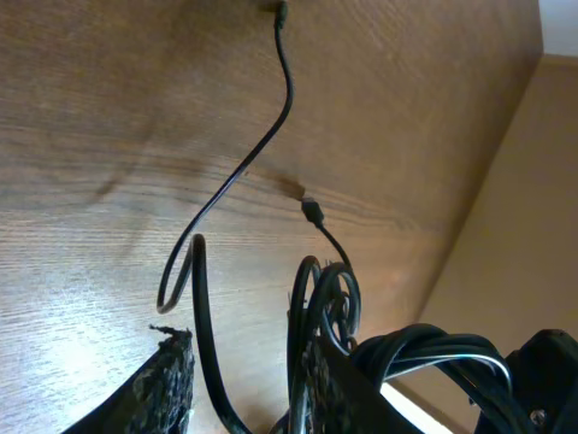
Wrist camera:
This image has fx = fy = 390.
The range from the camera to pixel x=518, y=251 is 881 millimeters.
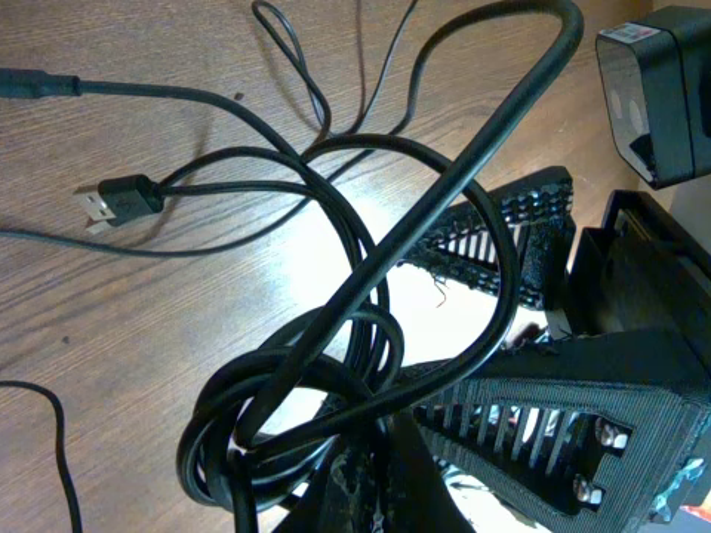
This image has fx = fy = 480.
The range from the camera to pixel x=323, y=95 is 350 millimeters.
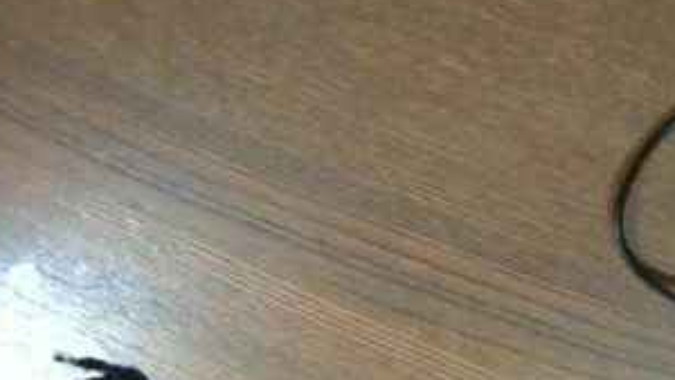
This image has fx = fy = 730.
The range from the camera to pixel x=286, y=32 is 282 millimeters.
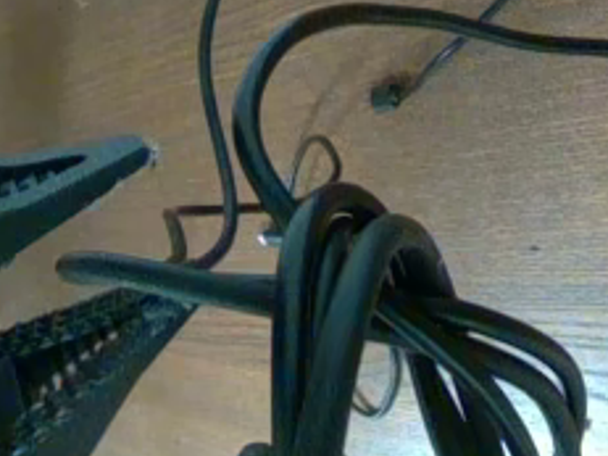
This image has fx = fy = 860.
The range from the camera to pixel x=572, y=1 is 306 millimeters.
